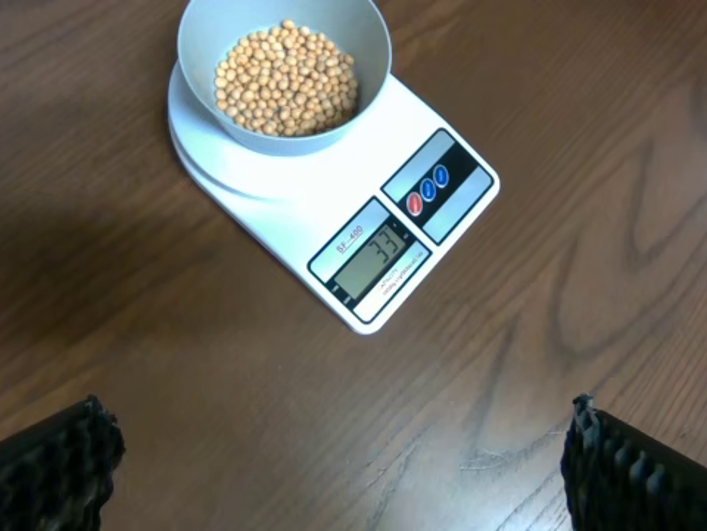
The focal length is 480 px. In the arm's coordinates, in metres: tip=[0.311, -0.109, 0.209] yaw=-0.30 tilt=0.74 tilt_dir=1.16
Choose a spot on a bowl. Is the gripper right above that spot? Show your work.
Bowl: at (198, 59)
Going straight down, the gripper lands at: (306, 413)
Offset right in the picture ≈ -0.072 m
Offset up in the picture ≈ 0.198 m
Picture right, in the arm's axes = (cos(yaw), sin(yaw)) = (cos(-0.30), sin(-0.30)) = (0.955, -0.296)
Picture up, in the arm's axes = (-sin(yaw), cos(yaw)) = (0.296, 0.955)
Move = offset right · picture right + offset up · picture up = -0.072 · (0.955, -0.296) + 0.198 · (0.296, 0.955) = (-0.010, 0.210) m
Goal = tip + move = (0.311, -0.109) + (-0.010, 0.210) = (0.301, 0.101) m
Distance to move = √((-0.010)² + 0.210²) = 0.210 m
Lined up (within 0.02 m)? 0.210 ≥ 0.02, so no
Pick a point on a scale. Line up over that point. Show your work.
Scale: at (357, 176)
Going straight down, the gripper lands at: (306, 413)
Offset right in the picture ≈ 0.028 m
Offset up in the picture ≈ 0.153 m
Picture right, in the arm's axes = (cos(yaw), sin(yaw)) = (cos(-0.30), sin(-0.30)) = (0.955, -0.296)
Picture up, in the arm's axes = (-sin(yaw), cos(yaw)) = (0.296, 0.955)
Move = offset right · picture right + offset up · picture up = 0.028 · (0.955, -0.296) + 0.153 · (0.296, 0.955) = (0.072, 0.138) m
Goal = tip + move = (0.311, -0.109) + (0.072, 0.138) = (0.383, 0.029) m
Distance to move = √(0.072² + 0.138²) = 0.156 m
Lined up to begin with (within 0.02 m)? 0.156 ≥ 0.02, so no
